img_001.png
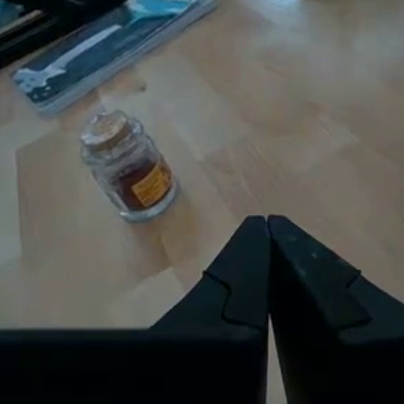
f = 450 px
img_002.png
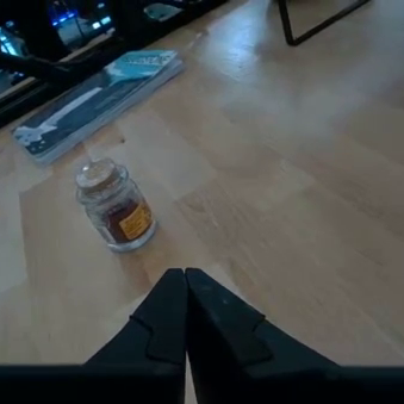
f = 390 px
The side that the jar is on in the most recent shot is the left.
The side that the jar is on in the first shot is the left.
